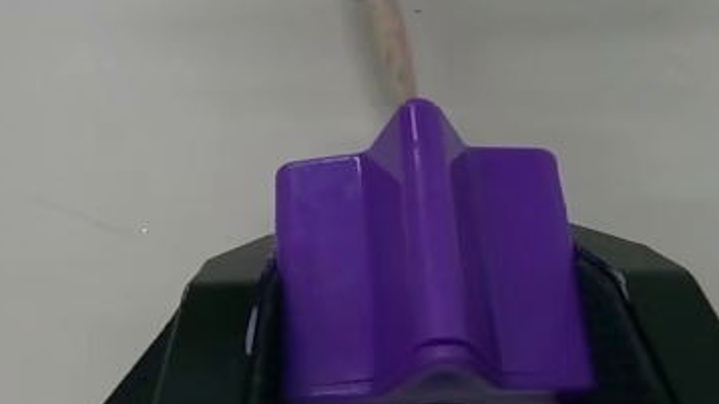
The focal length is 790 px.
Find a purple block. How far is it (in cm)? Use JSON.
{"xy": [432, 314], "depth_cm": 6.9}
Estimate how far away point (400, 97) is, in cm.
10.7
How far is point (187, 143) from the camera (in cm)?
11.0
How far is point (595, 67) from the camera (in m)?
0.113
